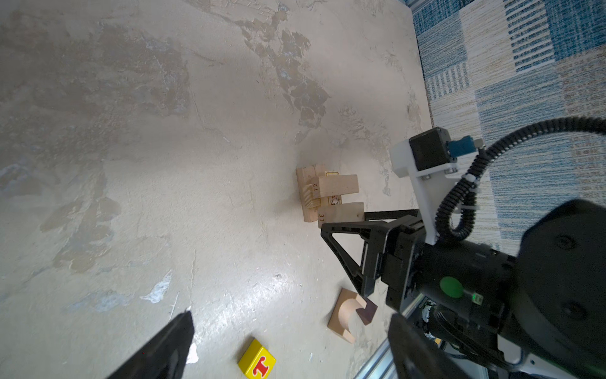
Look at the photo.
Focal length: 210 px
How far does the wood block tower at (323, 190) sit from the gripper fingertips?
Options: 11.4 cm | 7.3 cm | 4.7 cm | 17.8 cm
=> 17.8 cm
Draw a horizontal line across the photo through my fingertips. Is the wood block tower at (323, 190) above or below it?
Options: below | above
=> above
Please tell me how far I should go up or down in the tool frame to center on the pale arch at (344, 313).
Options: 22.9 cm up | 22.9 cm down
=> 22.9 cm down
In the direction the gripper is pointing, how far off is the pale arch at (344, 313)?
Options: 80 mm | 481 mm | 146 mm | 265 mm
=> 146 mm
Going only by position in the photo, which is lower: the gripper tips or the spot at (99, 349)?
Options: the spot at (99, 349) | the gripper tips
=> the spot at (99, 349)
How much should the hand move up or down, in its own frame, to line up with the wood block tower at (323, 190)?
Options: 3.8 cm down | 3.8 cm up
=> 3.8 cm down
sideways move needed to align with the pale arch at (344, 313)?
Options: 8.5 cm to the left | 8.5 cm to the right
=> 8.5 cm to the right
